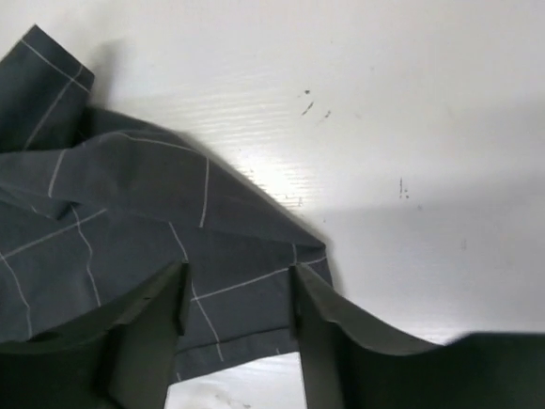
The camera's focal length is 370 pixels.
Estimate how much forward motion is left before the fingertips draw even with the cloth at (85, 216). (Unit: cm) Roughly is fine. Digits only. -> 13
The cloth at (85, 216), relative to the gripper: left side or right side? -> left
